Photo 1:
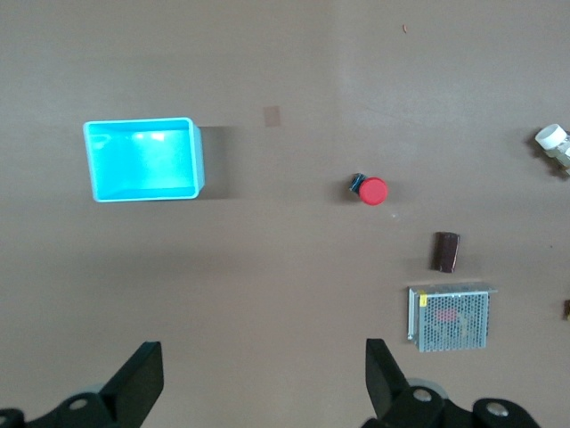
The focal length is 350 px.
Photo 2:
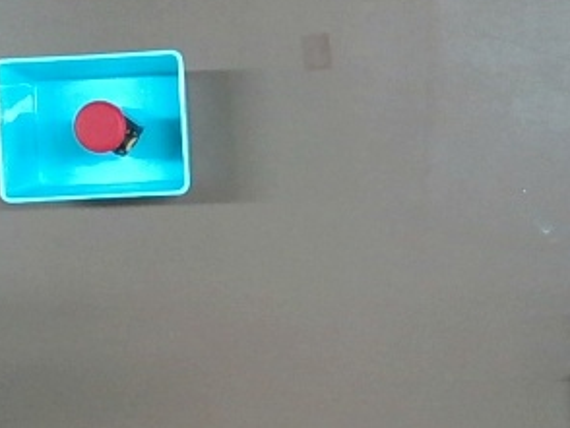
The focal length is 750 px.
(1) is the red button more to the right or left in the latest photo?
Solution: left
